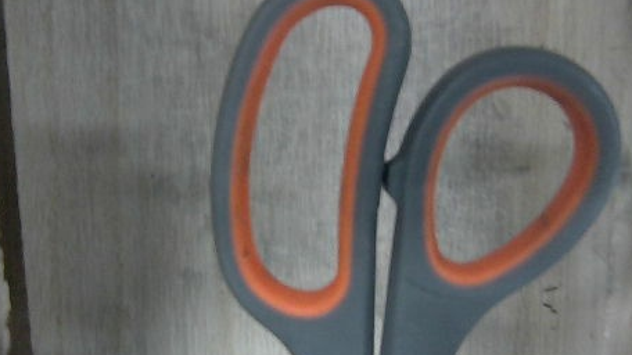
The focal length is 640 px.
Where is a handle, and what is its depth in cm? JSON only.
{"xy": [325, 326], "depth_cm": 14.1}
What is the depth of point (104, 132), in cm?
21.7
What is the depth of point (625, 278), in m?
0.195
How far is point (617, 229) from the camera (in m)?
0.197
